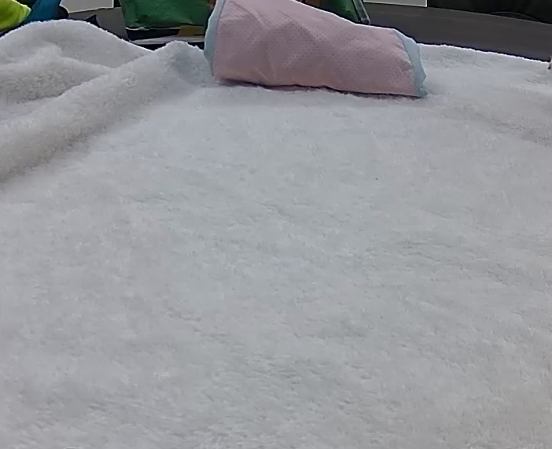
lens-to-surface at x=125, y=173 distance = 31.5 centimetres.
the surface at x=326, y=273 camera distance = 23.0 centimetres.
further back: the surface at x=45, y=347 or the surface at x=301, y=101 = The surface at x=301, y=101.
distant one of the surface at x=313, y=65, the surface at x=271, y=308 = The surface at x=313, y=65.
